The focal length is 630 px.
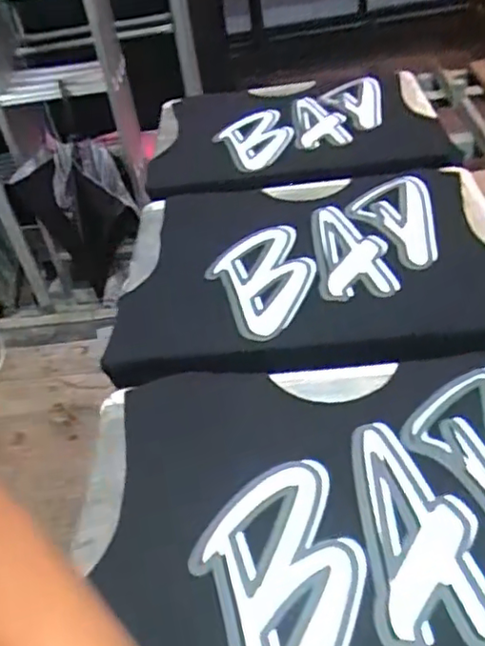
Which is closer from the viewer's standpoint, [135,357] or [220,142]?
[135,357]

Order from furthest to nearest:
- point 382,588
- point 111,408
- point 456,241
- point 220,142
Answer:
point 220,142
point 456,241
point 111,408
point 382,588

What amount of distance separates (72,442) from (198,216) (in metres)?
1.04

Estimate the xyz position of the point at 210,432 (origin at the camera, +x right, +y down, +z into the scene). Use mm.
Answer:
(-38, 126, 724)

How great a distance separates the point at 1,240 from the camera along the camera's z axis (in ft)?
7.24

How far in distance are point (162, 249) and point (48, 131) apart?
1290mm

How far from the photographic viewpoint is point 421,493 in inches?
24.22

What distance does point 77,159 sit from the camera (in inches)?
76.68

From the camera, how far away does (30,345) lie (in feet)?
7.26

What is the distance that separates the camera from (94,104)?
1941 mm

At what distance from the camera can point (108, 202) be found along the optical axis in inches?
72.21

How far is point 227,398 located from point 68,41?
183.6cm

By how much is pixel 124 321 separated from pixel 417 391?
0.42 meters

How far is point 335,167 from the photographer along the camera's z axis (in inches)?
45.43

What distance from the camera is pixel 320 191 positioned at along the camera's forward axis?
1.10m

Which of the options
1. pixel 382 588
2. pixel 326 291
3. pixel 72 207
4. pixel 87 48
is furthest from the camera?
pixel 87 48

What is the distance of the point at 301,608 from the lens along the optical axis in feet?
1.77

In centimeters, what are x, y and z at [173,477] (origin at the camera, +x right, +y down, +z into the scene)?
(-7.4, 16.7, 67.3)

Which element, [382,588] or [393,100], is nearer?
[382,588]

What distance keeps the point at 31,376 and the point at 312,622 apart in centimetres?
171.2

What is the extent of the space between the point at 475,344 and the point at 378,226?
0.30 metres

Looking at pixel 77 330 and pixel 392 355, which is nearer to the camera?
pixel 392 355

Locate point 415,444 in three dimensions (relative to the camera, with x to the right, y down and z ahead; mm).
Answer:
(183, 128, 665)
